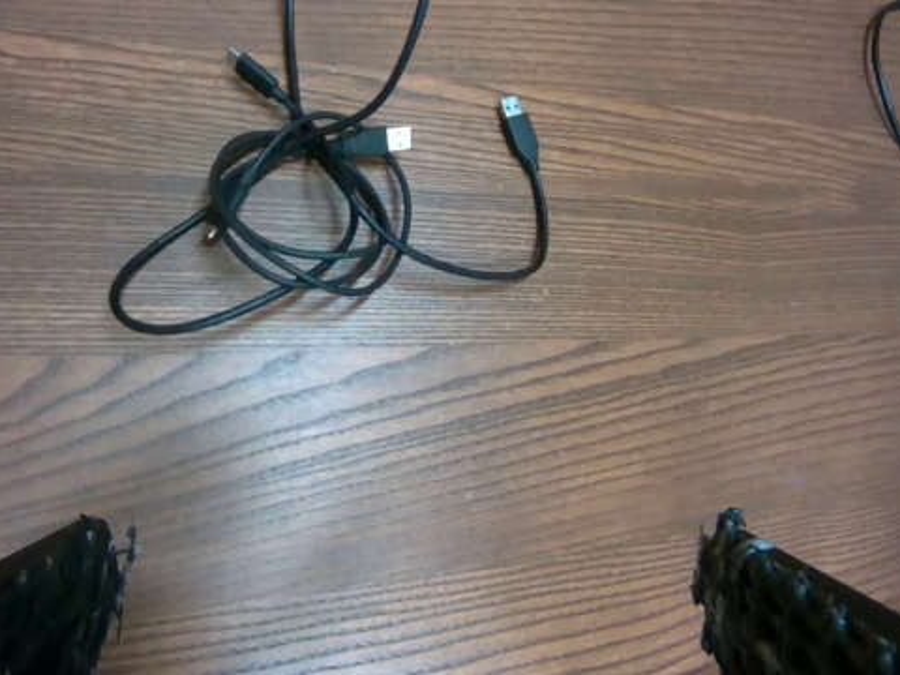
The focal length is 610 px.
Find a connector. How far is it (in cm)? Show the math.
Location: (514, 120)
Edge pixels: (505, 97), (535, 172)
Size in the image = sqrt((535 - 505)^2 + (172 - 97)^2) = 81 px
Real size ≈ 4.9 cm
Depth = focal length * real size / size in the image = 610 * 4.9 / 81 = 36.9 cm
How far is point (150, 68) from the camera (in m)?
0.31
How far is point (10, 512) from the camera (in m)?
0.26
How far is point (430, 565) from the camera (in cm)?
31.6
